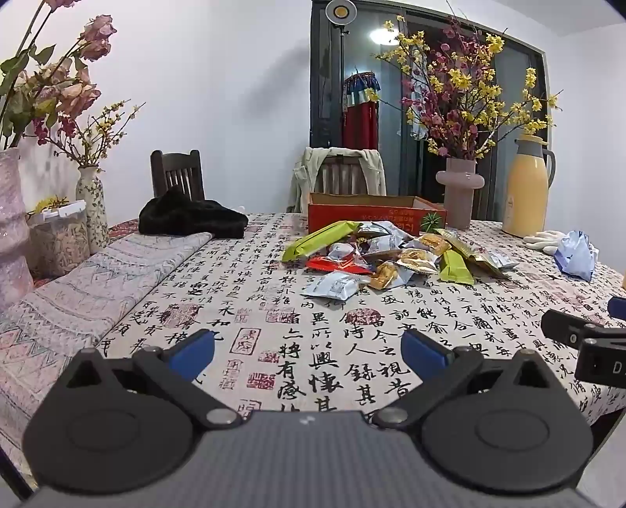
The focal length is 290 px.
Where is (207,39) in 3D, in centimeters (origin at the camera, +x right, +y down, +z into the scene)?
(-58.2, -126.8, 126.0)

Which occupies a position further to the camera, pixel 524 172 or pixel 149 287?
pixel 524 172

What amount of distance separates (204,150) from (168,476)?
65.14 inches

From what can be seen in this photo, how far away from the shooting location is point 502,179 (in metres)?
2.193

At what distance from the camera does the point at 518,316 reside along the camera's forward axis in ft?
1.010

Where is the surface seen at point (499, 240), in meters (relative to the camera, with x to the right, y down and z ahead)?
(0.506, -0.050, 0.658)

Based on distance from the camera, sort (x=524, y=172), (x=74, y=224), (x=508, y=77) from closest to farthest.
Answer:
(x=74, y=224) → (x=524, y=172) → (x=508, y=77)

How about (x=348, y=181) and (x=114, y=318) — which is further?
(x=348, y=181)

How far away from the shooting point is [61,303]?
0.966 ft

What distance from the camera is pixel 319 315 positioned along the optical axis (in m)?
0.328

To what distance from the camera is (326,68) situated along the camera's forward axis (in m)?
1.929

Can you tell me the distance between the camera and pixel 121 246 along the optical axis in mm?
500

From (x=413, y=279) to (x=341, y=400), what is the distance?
27.1 cm

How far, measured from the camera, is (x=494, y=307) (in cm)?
33.2

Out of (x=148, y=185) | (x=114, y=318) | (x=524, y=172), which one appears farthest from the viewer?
(x=148, y=185)

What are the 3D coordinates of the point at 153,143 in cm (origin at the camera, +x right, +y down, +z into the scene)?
(-59.2, -44.4, 94.3)

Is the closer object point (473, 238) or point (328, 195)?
point (473, 238)

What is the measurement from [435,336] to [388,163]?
88.43 inches

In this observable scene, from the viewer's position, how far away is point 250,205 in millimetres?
2118

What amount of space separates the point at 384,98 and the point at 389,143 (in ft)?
1.281

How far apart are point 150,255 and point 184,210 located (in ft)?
0.583

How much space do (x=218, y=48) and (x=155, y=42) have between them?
2.755 ft

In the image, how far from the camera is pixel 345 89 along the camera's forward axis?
5.080 ft
